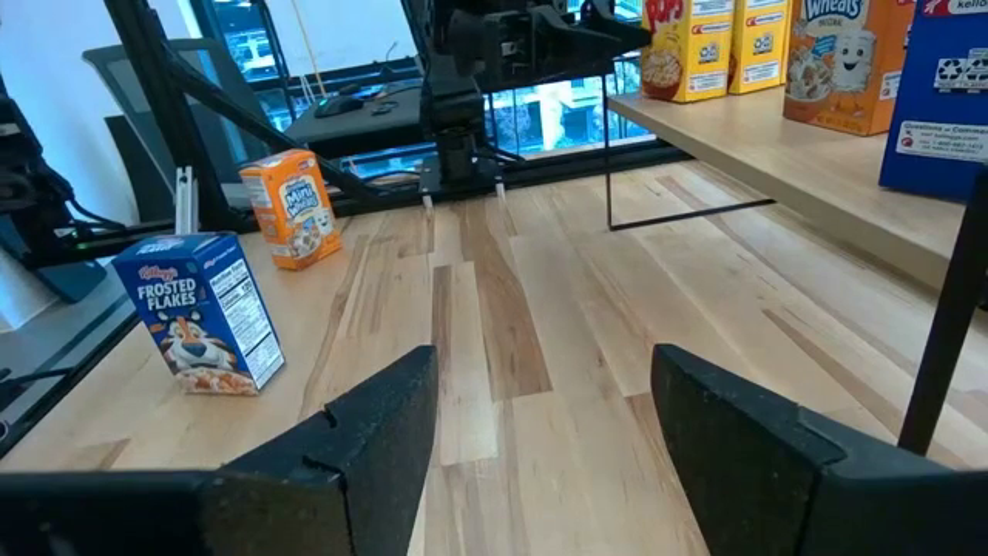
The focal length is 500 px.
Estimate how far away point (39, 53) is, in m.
2.777
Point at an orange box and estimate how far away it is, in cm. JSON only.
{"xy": [283, 178], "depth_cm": 55.4}
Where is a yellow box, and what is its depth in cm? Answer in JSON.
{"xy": [684, 59], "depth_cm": 40.4}
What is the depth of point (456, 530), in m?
0.265
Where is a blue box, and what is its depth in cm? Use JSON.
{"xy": [187, 278], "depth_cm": 34.4}
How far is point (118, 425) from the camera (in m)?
0.380
